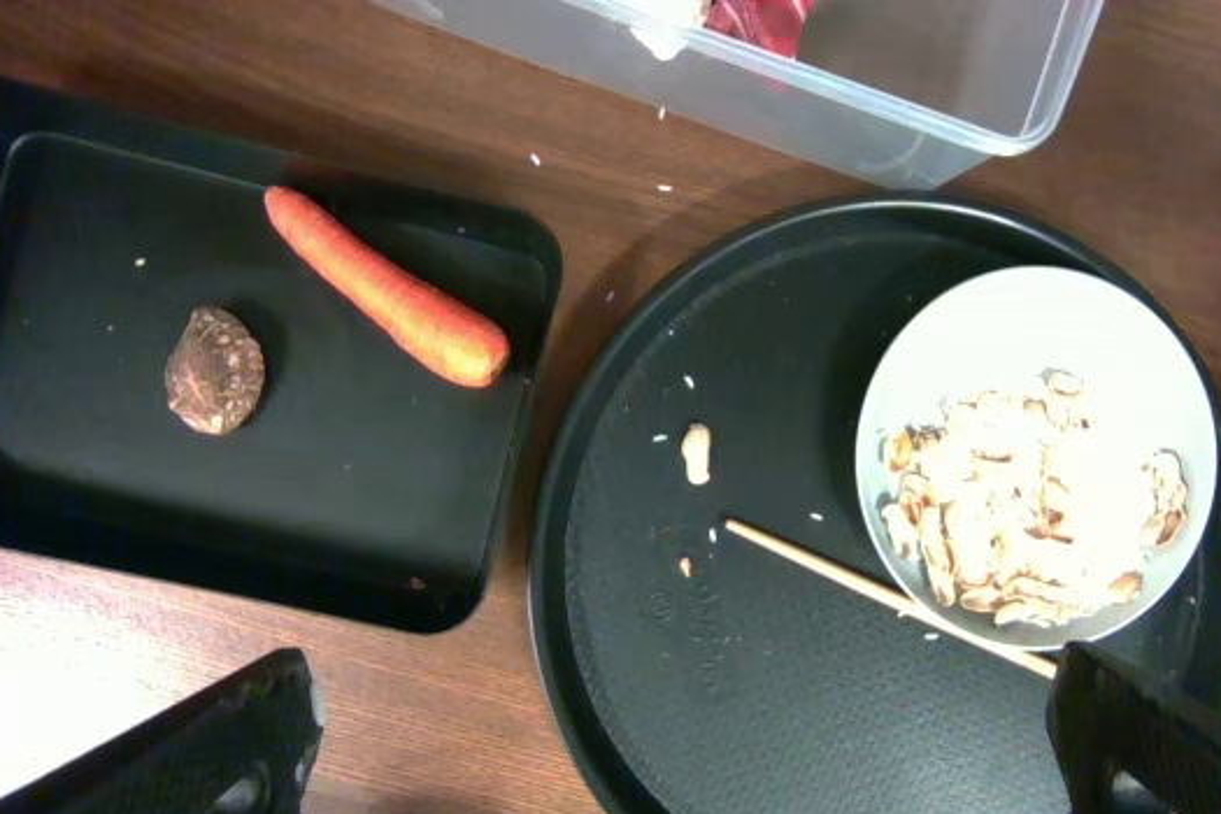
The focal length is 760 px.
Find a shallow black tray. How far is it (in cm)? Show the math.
Location: (36, 487)
Edge pixels: (167, 579), (259, 149)
Size in pixels = √((259 - 167)² + (579 - 149)²) = 440 px
Physical size ≈ 19.8 cm
Distance = focal length × physical size / size in pixels = 760 × 19.8 / 440 = 34.2 cm
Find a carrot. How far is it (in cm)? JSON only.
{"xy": [387, 284], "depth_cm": 33.5}
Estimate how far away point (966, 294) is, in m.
0.367
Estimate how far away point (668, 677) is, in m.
0.367
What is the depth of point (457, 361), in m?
0.333
